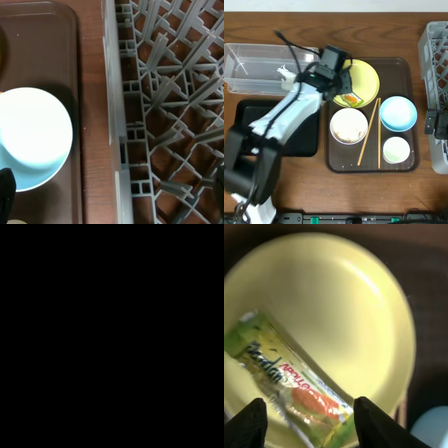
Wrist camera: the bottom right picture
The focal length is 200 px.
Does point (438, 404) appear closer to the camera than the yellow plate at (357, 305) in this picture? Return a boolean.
false

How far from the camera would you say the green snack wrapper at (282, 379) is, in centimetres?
16.4 centimetres

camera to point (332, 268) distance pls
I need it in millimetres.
188 millimetres

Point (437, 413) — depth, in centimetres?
22.7 centimetres

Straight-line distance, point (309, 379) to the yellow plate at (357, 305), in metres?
0.087 metres

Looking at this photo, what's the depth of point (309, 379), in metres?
0.174 metres

